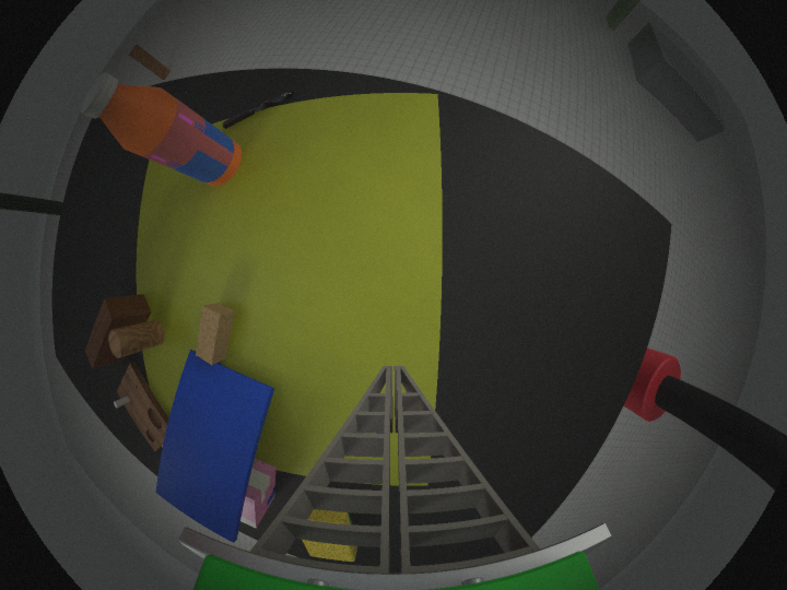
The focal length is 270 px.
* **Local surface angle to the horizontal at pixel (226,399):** 29 deg
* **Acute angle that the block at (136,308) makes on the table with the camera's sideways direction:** 36 deg
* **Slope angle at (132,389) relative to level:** 0 deg
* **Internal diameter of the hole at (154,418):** 3cm
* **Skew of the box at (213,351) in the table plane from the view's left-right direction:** 69 deg
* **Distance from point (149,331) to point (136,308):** 4cm
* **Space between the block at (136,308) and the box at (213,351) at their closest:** 11cm
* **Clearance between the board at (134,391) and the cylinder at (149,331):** 7cm
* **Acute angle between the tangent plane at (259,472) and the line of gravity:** 0 deg
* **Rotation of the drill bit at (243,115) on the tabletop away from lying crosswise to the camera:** 14 deg
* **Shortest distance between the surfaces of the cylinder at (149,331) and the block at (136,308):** 1cm
